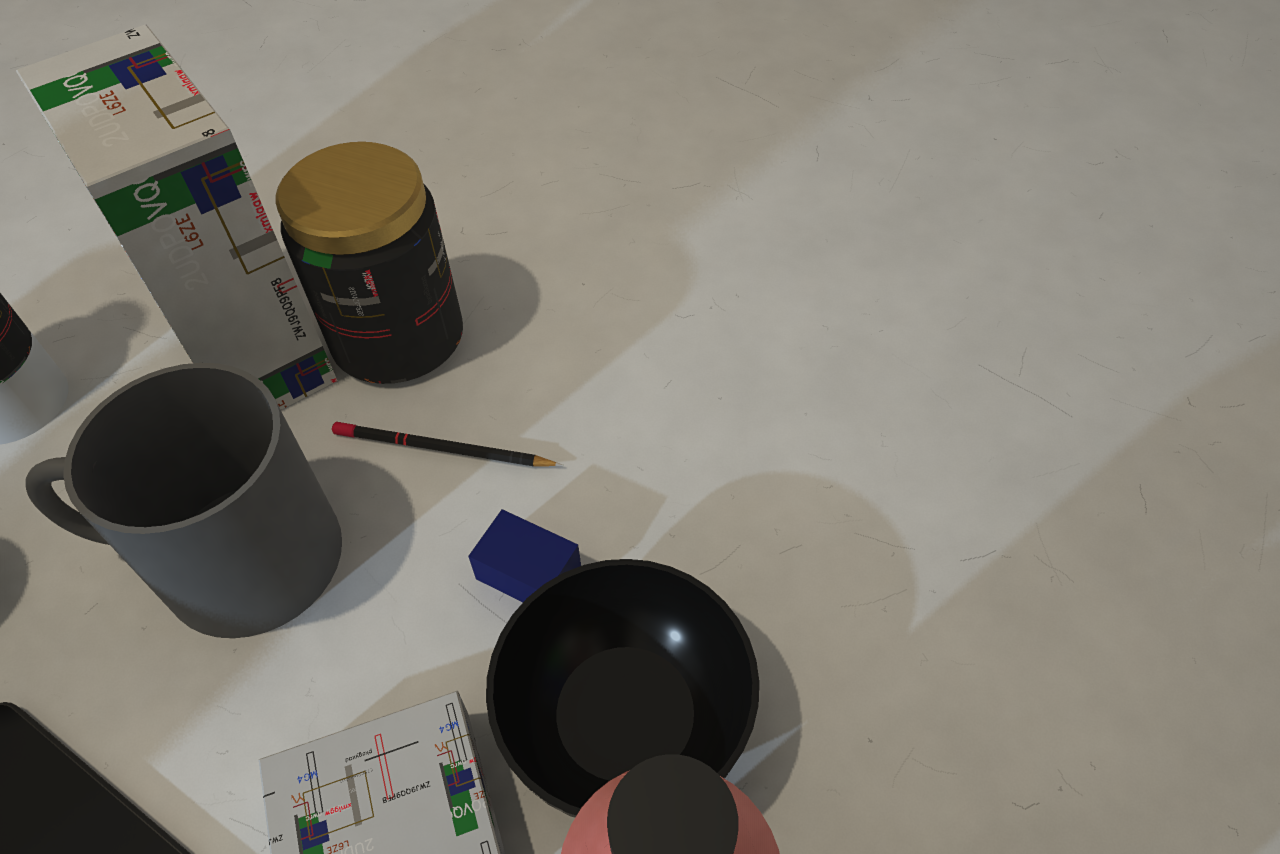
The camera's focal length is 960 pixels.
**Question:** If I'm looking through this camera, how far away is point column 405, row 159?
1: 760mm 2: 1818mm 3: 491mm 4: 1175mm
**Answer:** 3

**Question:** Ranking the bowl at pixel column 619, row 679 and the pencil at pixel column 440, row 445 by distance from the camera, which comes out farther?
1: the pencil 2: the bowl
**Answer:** 1

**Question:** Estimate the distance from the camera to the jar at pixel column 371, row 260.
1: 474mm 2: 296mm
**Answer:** 1

